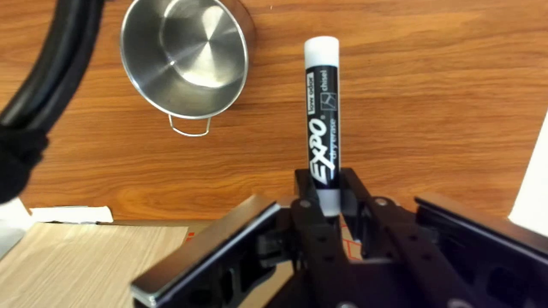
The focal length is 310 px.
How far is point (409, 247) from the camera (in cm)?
9.2
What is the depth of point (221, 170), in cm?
37.0
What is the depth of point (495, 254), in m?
0.097
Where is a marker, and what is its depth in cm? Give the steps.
Pixel: (322, 45)
Endpoints: (307, 127), (339, 126)
Size in the image = sqrt((339 - 307)^2 + (127 - 126)^2) = 32 px
Actual size: about 1.6 cm
Distance from the camera = focal length * actual size / size in the image = 310 * 1.6 / 32 = 15.5 cm
